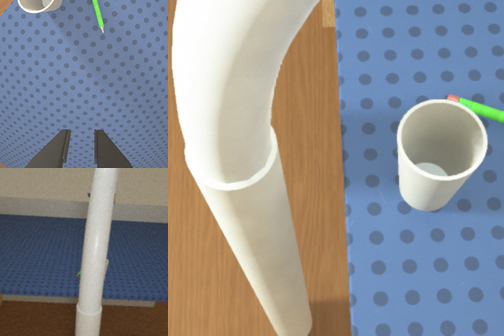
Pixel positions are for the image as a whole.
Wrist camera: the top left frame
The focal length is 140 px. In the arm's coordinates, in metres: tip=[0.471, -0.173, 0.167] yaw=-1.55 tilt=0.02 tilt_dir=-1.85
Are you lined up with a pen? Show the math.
Pen: pixel (98, 14)
Where the gripper would land: (88, 56)
Error right in the image ~ 0.026 m
Error up in the image ~ 0.101 m
Image right, in the arm's axes = (cos(yaw), sin(yaw)) = (cos(-1.55), sin(-1.55)) = (0.021, -1.000)
Image up, in the arm's axes = (-sin(yaw), cos(yaw)) = (1.000, 0.021)
Move = error right * image right + error up * image up = 0.026 * (0.021, -1.000) + 0.101 * (1.000, 0.021) = (0.102, -0.024) m
Target = tip + move = (0.471, -0.173) + (0.102, -0.024) = (0.573, -0.197) m
Length of the move = sqrt(0.102**2 + (-0.024)**2) = 0.105 m
Lined up (within 0.02 m)? 0.105 >= 0.02, so no
